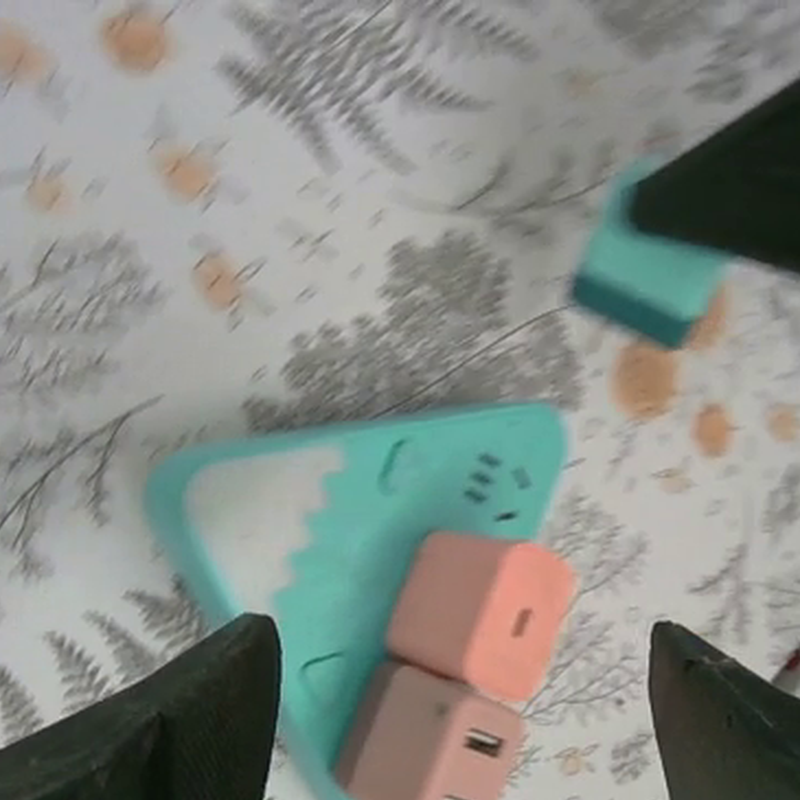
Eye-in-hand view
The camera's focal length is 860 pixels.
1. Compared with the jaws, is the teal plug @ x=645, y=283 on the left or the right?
right
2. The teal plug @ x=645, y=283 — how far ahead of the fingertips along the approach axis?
0.139 metres
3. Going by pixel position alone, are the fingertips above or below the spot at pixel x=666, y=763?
above
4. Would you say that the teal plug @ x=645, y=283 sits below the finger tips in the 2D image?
no
